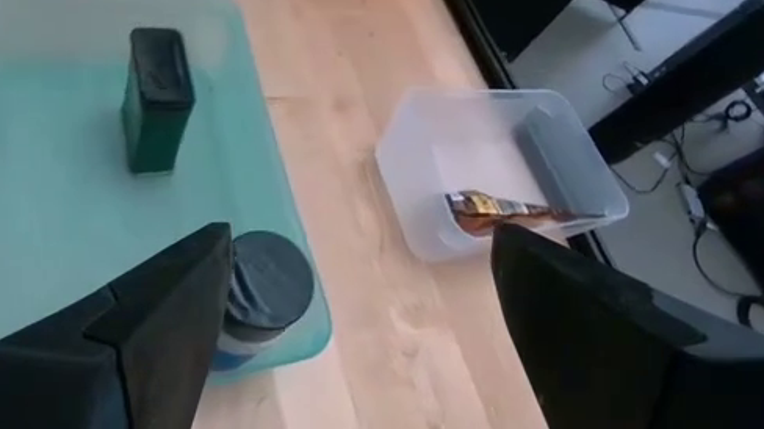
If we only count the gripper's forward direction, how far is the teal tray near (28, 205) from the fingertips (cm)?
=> 17.8 centimetres
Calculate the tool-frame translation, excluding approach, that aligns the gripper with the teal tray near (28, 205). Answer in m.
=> 0.183 metres left; 0.082 metres down
